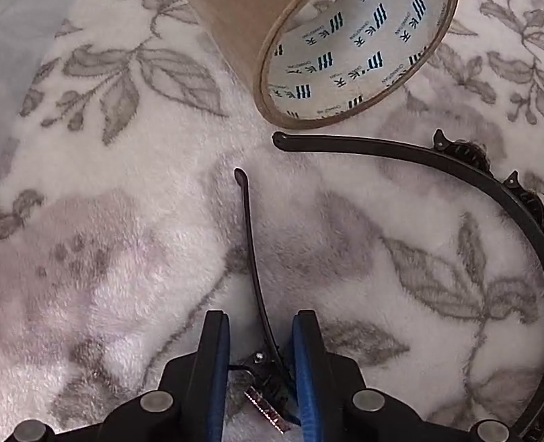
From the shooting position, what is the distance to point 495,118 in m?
0.17

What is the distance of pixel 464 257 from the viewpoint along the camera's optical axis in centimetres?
14.2

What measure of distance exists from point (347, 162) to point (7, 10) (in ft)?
0.49

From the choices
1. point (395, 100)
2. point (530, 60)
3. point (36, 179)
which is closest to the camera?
point (36, 179)

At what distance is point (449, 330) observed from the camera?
5.14 inches

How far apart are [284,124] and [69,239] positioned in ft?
0.28

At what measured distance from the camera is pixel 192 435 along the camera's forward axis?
0.236 ft

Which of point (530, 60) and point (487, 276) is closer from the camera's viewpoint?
point (487, 276)

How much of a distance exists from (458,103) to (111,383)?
182 millimetres

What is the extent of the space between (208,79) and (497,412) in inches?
6.72

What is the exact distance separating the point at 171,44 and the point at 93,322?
4.90 inches

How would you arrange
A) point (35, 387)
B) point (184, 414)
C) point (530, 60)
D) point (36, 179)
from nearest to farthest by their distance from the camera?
1. point (184, 414)
2. point (35, 387)
3. point (36, 179)
4. point (530, 60)

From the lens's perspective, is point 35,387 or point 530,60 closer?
point 35,387

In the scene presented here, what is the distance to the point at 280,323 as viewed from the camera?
0.13 m

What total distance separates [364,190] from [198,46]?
98 millimetres

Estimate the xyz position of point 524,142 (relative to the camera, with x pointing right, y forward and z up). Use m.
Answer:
(0.121, 0.170, 0.037)

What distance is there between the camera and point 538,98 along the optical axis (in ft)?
0.61

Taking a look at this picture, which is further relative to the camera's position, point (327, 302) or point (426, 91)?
point (426, 91)

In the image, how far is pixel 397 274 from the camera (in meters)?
0.14

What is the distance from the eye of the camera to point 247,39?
0.11m

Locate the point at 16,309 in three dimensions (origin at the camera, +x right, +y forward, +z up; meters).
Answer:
(-0.086, 0.119, -0.030)

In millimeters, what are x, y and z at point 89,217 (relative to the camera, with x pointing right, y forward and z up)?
(-64, 136, 1)

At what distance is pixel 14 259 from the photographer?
0.13 meters
